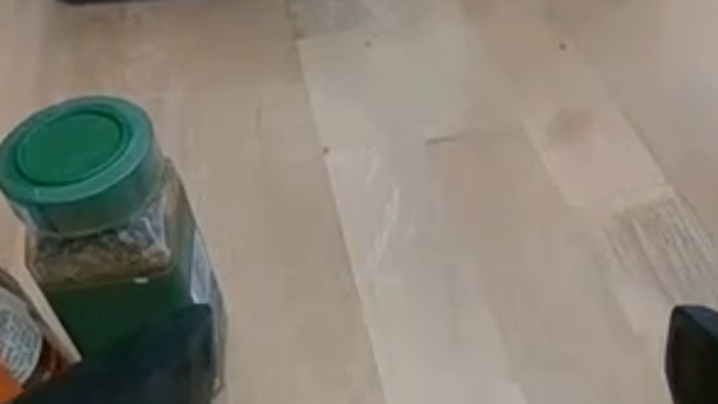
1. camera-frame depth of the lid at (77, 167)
8.5 inches.
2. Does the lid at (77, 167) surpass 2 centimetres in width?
Yep.
